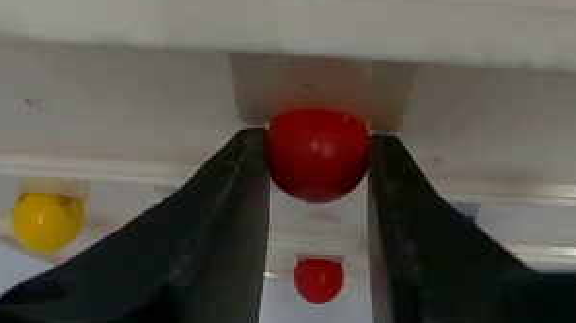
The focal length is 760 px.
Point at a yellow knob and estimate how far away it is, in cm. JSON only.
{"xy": [47, 218], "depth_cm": 19.6}
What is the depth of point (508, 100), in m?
0.121
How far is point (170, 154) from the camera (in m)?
0.158
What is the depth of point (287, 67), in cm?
10.8
